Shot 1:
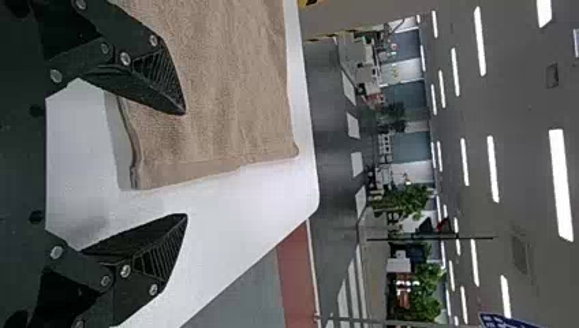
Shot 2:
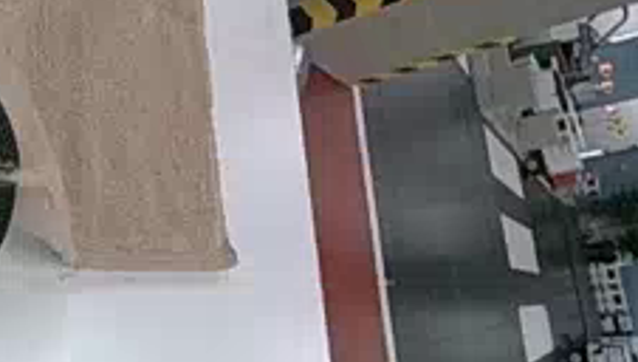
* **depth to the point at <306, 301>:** 0.57 meters.
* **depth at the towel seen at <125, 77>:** 0.39 meters.
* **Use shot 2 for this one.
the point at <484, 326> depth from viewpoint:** 5.03 meters.
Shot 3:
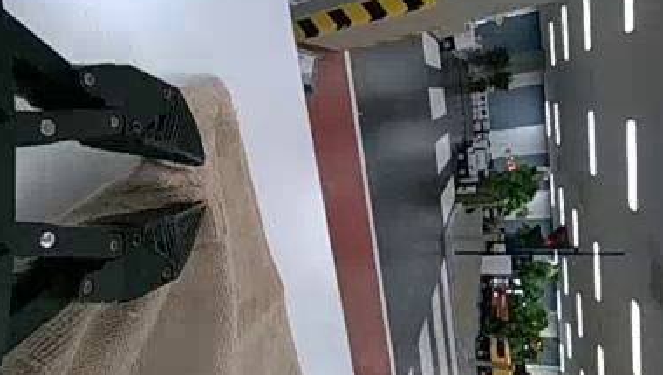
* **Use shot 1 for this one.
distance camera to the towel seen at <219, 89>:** 0.29 meters.
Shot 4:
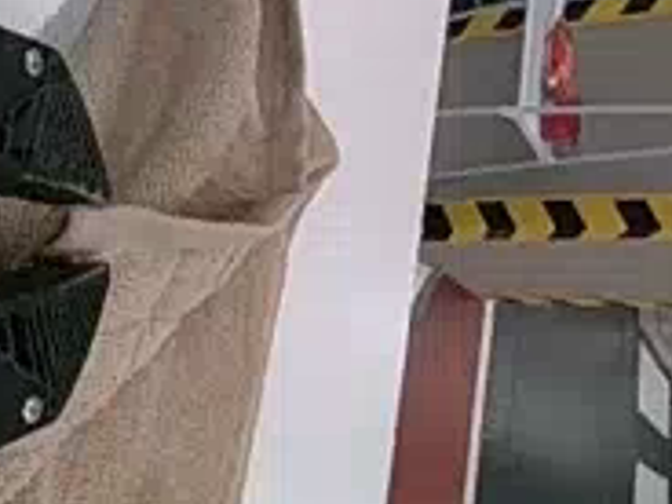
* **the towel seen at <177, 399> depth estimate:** 0.31 meters.
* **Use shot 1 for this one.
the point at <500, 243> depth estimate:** 5.63 meters.
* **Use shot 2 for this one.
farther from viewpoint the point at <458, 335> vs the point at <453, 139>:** The point at <453, 139>.
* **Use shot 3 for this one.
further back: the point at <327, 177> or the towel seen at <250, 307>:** The point at <327, 177>.
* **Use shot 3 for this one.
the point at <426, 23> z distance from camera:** 2.23 meters.
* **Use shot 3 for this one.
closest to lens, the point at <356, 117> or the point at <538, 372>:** The point at <356, 117>.
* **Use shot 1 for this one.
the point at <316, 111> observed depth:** 4.15 meters.
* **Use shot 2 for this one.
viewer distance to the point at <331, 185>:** 2.96 meters.
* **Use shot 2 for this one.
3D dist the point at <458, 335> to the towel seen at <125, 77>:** 4.24 meters.
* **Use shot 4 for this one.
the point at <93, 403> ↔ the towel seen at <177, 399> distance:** 0.05 meters.
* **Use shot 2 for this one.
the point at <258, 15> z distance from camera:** 0.60 meters.
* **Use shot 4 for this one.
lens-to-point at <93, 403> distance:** 0.26 meters.
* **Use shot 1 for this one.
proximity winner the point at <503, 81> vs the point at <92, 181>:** The point at <92, 181>.
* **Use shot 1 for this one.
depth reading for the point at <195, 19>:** 0.27 meters.
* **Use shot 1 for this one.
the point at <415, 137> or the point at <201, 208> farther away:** The point at <415, 137>.
